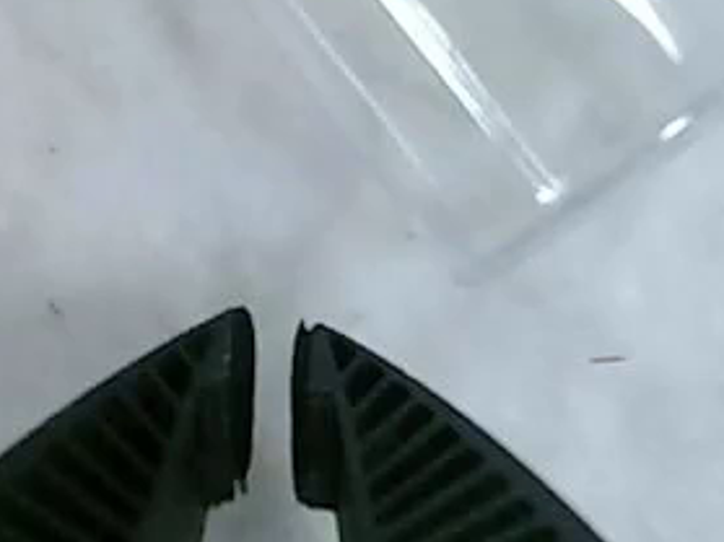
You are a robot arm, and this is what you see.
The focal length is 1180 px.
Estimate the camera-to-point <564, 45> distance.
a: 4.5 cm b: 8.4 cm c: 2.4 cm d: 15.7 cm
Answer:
d
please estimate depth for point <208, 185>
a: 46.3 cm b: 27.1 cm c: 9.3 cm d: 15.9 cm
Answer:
d
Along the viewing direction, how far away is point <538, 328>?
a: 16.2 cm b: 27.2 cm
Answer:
a
